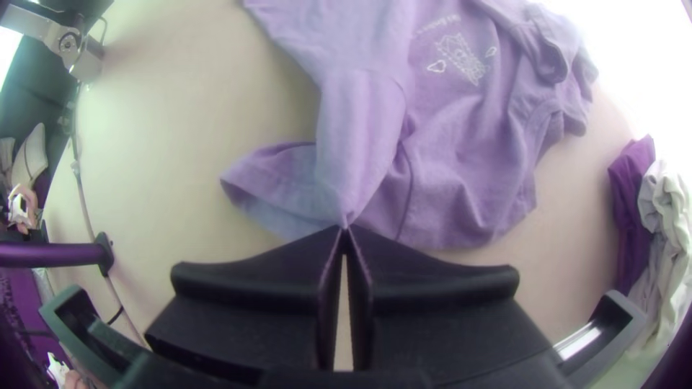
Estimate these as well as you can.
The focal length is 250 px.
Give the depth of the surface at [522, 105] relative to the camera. Roughly 18.4 cm.
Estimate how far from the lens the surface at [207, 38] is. Roughly 23.3 cm.
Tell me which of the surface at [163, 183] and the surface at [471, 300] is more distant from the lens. The surface at [163, 183].
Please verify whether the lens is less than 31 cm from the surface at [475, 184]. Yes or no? Yes.
